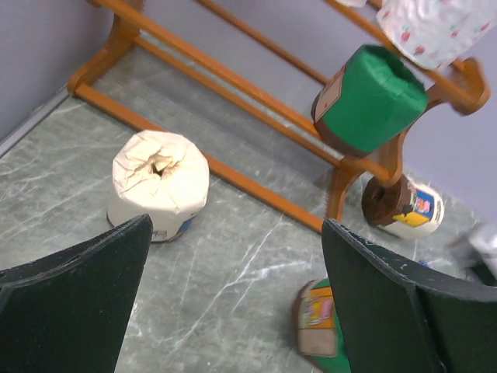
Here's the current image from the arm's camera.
[request] If the gripper moved right, as seen from its wrist camera, would that carry it toward the cream-wrapped roll located at 159,169?
1: yes
2: no
[reply] 2
[request] To wedge a folded napkin into the gap between the green roll located at 375,97 and the cream-wrapped roll located at 159,169, which side of the cream-wrapped roll located at 159,169 should it go against, from the camera's view: right or left?
1: right
2: left
[reply] 1
[request] Say the green roll located at 375,97 is blown leftward. Does it drift toward the edge or the middle of the image?
1: the middle
2: the edge
[reply] 1
[request] Tearing strips off a print of this image starting at its top, which of the cream-wrapped roll located at 159,169 or the green roll located at 375,97 is torn away first?
1: the green roll
2: the cream-wrapped roll
[reply] 1
